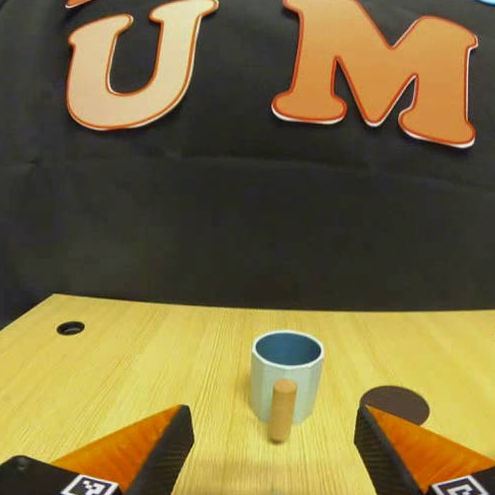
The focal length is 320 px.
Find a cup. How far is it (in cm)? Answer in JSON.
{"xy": [286, 349], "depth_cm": 37.9}
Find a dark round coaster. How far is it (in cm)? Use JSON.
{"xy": [392, 399], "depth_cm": 38.9}
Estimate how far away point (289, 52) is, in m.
0.40
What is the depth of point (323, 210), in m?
0.52
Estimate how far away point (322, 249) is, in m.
0.56
